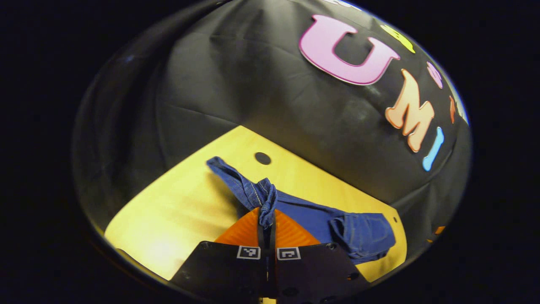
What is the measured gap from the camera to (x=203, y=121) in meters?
0.435

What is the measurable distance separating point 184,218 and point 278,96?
16.53 inches

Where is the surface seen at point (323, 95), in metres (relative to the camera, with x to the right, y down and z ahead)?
(0.167, -0.210, 0.359)

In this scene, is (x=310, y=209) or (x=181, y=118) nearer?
(x=310, y=209)

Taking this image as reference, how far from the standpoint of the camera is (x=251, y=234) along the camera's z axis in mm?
85

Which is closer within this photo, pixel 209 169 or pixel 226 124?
pixel 209 169

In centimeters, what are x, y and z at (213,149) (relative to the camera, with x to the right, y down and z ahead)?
(-12.6, -1.2, 28.2)

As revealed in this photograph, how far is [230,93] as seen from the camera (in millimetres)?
392

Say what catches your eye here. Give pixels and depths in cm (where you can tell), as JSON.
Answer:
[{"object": "yellow wooden table", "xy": [177, 211], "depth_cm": 13.1}, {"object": "bunched cuffs", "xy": [268, 200]}, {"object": "tabletop", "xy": [262, 158], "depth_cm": 34.9}]

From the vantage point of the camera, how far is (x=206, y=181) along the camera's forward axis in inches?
7.89

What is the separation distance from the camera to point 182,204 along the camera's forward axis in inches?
5.69

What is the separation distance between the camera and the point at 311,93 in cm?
36.5

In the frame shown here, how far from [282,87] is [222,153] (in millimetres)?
288

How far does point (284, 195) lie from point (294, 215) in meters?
0.045

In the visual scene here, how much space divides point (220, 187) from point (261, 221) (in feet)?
0.401

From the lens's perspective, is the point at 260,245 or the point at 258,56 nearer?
the point at 260,245

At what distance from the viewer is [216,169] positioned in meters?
0.176

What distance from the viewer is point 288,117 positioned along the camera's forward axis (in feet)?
1.384
